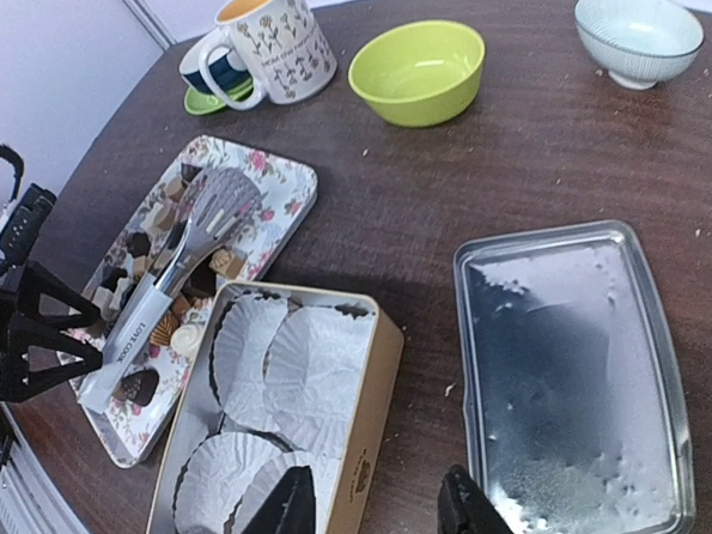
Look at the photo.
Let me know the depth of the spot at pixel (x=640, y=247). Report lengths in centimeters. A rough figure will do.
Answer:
Roughly 21cm.
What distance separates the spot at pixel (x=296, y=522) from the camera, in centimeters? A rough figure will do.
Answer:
7cm.
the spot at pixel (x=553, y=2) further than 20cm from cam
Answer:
yes
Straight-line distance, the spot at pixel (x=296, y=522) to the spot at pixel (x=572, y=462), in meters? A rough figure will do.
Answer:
0.17m
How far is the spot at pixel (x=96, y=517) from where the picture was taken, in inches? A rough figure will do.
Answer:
Maybe 10in.
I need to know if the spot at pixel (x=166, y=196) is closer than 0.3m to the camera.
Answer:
no
